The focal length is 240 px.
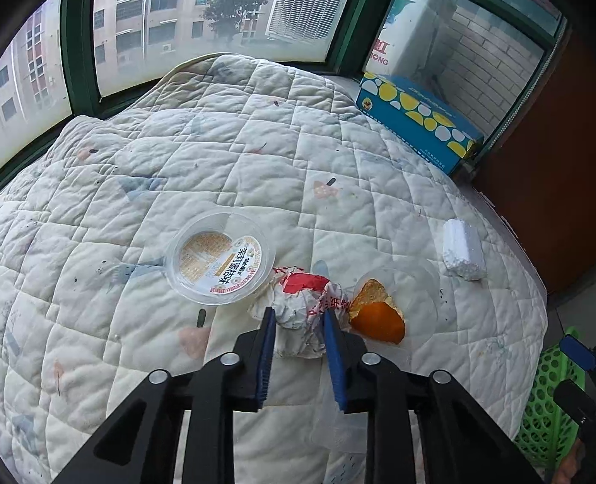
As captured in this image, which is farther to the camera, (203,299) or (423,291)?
(423,291)

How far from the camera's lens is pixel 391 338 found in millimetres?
141

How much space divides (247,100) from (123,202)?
0.787ft

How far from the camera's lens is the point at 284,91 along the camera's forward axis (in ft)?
1.112

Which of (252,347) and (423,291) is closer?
(252,347)

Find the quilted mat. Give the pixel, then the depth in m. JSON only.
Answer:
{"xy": [182, 167], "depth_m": 0.214}

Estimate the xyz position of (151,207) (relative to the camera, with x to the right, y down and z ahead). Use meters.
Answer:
(-0.130, -0.033, 0.182)

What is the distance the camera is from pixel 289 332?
0.401 ft

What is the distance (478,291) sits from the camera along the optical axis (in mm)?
212

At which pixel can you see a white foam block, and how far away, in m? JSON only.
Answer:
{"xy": [462, 250], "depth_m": 0.205}

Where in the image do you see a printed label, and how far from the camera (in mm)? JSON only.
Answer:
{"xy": [221, 259], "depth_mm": 149}

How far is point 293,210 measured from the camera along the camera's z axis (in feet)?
0.691

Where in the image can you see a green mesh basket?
[545, 399]

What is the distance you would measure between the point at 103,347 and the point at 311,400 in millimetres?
150

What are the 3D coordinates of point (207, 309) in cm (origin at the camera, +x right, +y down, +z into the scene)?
(-6.2, 4.5, 14.8)

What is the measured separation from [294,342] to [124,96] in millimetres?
459

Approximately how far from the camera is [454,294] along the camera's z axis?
7.95 inches

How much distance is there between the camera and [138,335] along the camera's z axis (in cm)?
12.5

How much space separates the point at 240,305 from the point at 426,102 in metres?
0.417

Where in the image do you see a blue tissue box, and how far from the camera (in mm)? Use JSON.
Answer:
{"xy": [418, 116], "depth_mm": 307}

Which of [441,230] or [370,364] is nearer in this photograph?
[370,364]

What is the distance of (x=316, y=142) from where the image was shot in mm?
281
